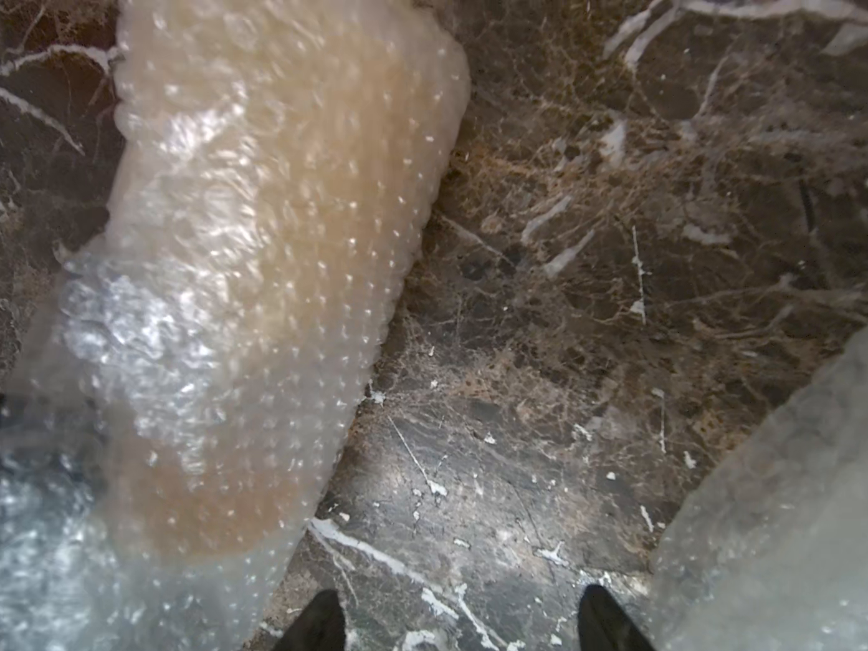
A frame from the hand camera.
(1) How much farther forward along the approach axis is the bubble wrap near (202, 347) than the fingertips?
A. 4.4cm
B. 6.8cm
Solution: A.
(2) In the eye-in-hand camera, how far vertically is the bubble wrap near (202, 347) from the gripper's approach line?
A. 4.1cm up
B. 4.1cm down
Solution: A.
(3) Where does the bubble wrap near (202, 347) sit laterally compared with the fingertips?
A. 7.2cm right
B. 7.2cm left
Solution: B.
